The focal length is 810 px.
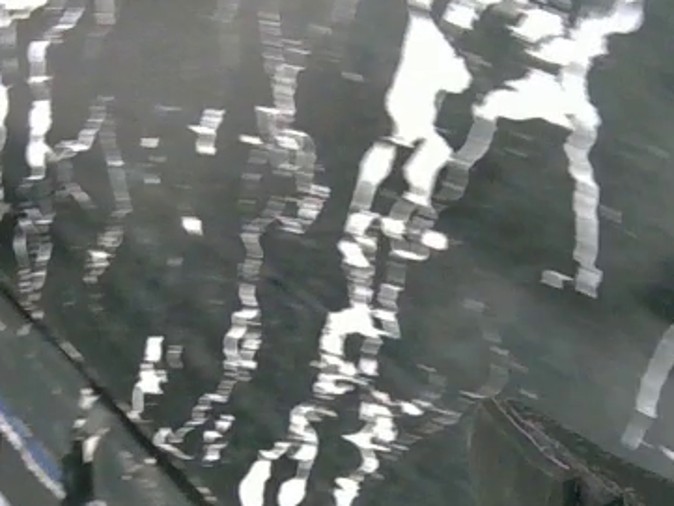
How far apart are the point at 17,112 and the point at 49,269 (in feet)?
0.223

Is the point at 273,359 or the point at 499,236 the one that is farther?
the point at 273,359

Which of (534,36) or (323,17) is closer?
(534,36)

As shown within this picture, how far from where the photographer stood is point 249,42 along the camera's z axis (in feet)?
0.824

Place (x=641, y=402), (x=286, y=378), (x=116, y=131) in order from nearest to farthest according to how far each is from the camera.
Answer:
1. (x=641, y=402)
2. (x=286, y=378)
3. (x=116, y=131)

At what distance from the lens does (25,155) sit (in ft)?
1.124

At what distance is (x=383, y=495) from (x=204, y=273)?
0.321 feet

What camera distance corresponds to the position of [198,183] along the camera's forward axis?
277mm

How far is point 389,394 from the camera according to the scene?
0.242m

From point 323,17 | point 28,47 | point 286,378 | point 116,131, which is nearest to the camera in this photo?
point 323,17

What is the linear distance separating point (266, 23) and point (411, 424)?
12.7 centimetres

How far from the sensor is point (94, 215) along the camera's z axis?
31.9cm

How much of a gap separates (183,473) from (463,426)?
0.451ft

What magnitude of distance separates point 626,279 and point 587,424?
0.039m

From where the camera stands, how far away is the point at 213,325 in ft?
0.938

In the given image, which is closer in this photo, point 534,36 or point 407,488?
point 534,36

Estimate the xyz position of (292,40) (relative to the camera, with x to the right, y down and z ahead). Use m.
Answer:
(-0.014, -0.061, 0.241)

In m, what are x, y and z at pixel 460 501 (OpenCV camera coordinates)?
(0.035, 0.072, 0.233)

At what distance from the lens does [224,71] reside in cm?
25.9

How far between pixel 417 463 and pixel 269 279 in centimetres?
7.5

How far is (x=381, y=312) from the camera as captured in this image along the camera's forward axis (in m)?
0.238

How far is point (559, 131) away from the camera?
7.71 inches

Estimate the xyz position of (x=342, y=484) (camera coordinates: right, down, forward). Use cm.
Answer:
(0.2, 7.6, 26.0)
